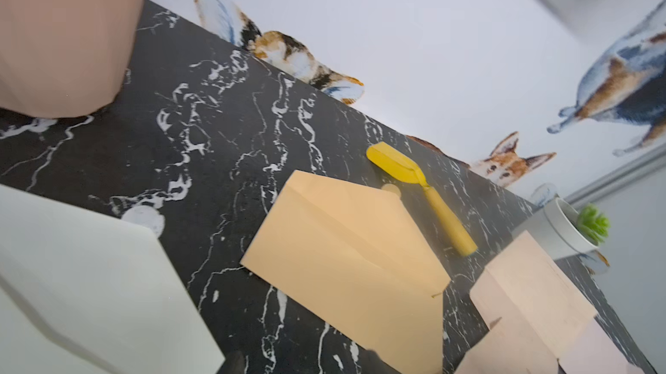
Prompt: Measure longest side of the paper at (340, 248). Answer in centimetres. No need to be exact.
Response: around 22cm

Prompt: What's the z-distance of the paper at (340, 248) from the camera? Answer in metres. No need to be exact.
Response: Close to 0.30m.

